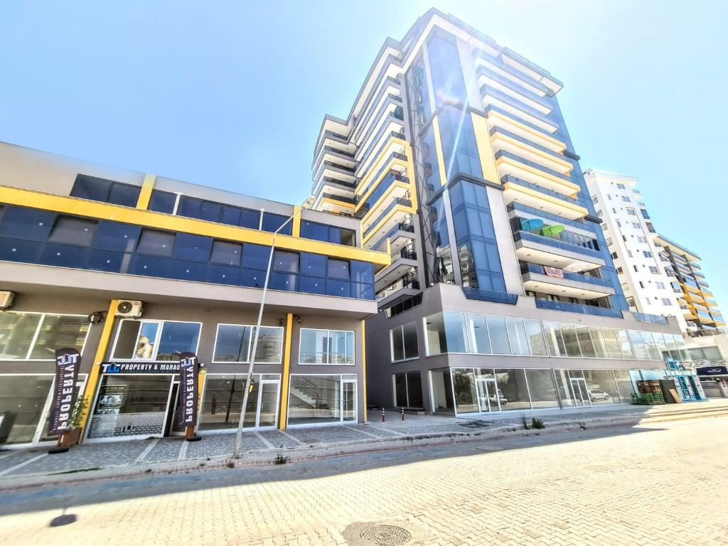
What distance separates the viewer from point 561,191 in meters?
39.6

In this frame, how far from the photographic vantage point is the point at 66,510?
6.28 metres

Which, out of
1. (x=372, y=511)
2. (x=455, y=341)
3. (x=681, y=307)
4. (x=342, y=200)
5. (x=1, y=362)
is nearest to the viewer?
(x=372, y=511)

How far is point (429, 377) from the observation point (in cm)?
2312

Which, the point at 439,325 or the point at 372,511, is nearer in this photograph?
the point at 372,511

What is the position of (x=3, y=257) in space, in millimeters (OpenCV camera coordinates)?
(-15359, -682, 12805)

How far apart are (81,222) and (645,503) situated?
22065mm

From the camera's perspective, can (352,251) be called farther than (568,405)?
No

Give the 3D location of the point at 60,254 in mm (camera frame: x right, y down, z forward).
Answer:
(-13730, -853, 13594)

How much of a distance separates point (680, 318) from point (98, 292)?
272 feet

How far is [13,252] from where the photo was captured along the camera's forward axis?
13.0m

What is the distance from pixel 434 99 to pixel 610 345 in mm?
33356

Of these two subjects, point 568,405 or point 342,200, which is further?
point 342,200

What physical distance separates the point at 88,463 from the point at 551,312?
32101 millimetres

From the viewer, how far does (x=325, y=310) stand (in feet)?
58.2

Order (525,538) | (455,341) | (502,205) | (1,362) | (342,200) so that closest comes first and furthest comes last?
(525,538), (1,362), (455,341), (502,205), (342,200)

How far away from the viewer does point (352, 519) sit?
5523mm

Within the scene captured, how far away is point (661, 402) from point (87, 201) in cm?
4682

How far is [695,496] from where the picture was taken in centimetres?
622

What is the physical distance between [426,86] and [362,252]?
97.3 ft

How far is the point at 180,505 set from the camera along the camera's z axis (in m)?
6.34

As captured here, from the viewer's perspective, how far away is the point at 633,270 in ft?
168

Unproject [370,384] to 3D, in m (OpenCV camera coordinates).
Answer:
(0.64, 11.69, 31.55)
